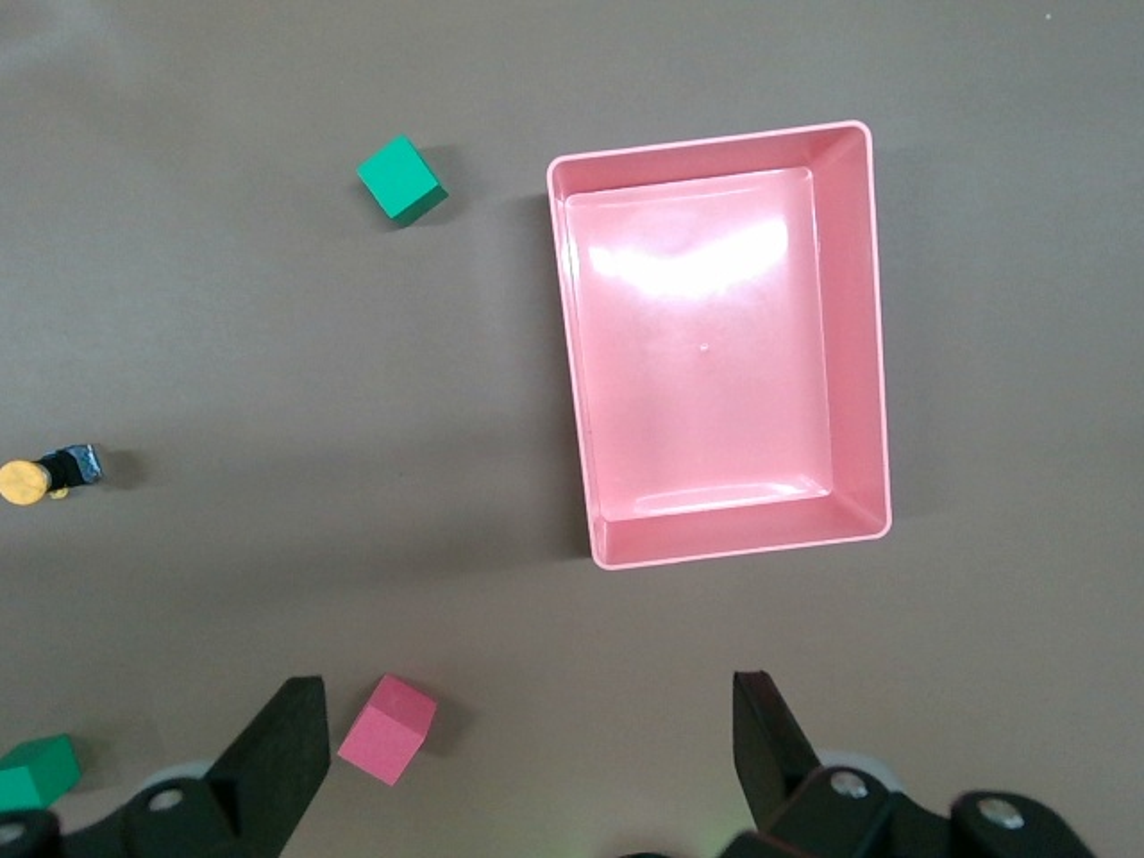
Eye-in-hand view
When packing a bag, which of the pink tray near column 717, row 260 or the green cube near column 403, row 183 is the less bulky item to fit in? the green cube
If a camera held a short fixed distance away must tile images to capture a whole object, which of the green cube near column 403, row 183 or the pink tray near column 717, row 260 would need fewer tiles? the green cube
